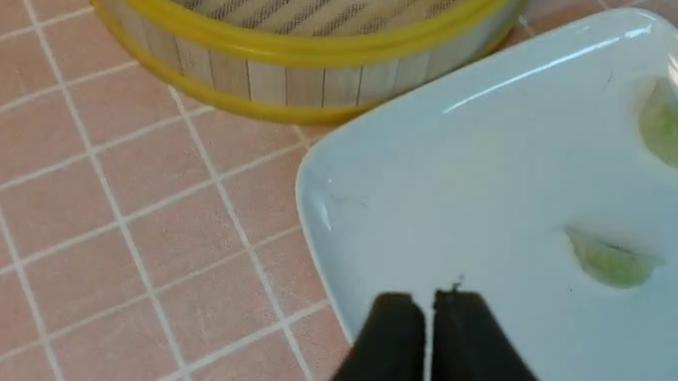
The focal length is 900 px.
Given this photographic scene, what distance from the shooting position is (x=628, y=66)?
1.560 ft

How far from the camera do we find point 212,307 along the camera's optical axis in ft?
1.397

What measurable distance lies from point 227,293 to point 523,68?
19.1 cm

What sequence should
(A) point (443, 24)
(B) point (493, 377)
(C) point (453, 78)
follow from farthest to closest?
1. (C) point (453, 78)
2. (A) point (443, 24)
3. (B) point (493, 377)

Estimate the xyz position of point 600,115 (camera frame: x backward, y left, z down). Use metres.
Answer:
(-0.470, -0.139, -0.040)

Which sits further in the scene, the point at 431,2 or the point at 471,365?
the point at 431,2

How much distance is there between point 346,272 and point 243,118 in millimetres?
100

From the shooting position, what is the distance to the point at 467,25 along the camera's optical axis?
0.422 m

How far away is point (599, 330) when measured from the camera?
0.425 metres

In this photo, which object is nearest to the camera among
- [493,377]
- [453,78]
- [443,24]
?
[493,377]

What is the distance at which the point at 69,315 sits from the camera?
422 mm

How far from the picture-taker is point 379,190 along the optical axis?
0.443 metres

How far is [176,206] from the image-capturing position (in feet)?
1.458

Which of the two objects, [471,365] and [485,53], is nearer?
[471,365]

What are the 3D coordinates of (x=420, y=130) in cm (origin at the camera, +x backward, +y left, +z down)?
(-45.5, -4.2, -3.1)

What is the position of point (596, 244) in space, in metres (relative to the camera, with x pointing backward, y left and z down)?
(-0.438, -0.127, 0.027)

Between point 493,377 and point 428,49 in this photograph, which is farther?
point 428,49

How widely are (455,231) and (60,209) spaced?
0.189 metres

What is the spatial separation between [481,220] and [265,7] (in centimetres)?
15.4

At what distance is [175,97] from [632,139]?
0.239 meters

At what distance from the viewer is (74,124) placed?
0.458 meters

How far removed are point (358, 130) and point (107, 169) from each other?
12.4cm

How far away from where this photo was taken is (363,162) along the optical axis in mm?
443
